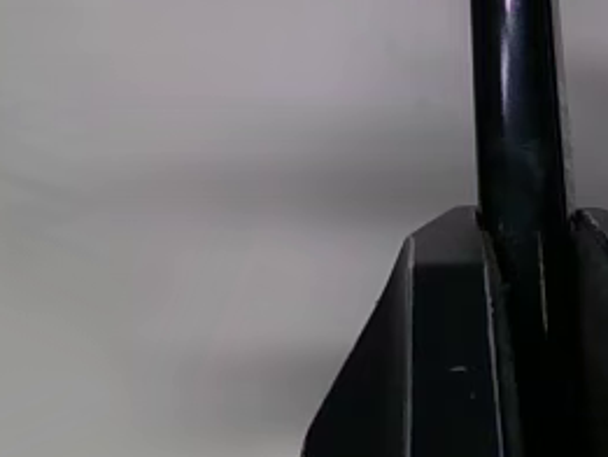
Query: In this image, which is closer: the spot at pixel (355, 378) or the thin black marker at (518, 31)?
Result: the spot at pixel (355, 378)
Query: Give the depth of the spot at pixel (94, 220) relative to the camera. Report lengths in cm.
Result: approximately 17.5 cm
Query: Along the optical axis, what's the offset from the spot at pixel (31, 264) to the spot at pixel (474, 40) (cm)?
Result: approximately -6.9 cm
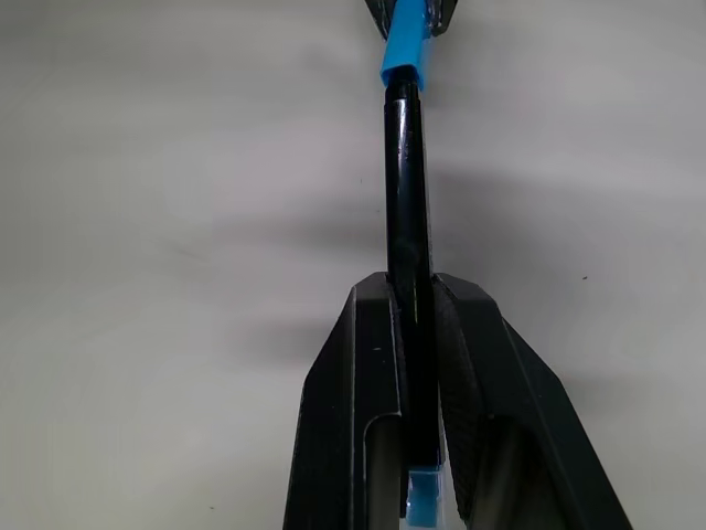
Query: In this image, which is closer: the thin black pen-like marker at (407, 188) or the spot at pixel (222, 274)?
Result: the thin black pen-like marker at (407, 188)
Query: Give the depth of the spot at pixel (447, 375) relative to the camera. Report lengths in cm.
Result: approximately 7.5 cm
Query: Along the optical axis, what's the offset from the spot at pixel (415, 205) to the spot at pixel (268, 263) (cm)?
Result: approximately 6.9 cm
